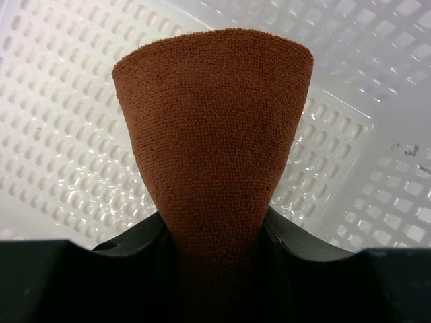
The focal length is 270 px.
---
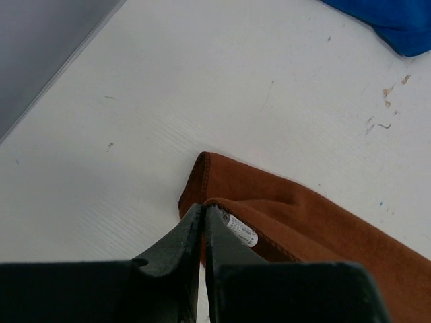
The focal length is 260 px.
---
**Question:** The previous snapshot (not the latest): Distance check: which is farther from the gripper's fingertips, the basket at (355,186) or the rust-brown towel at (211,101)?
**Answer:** the basket

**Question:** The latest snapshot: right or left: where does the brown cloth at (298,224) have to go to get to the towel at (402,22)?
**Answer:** right

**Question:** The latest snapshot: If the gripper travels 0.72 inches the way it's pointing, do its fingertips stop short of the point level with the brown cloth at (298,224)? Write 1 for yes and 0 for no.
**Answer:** 1

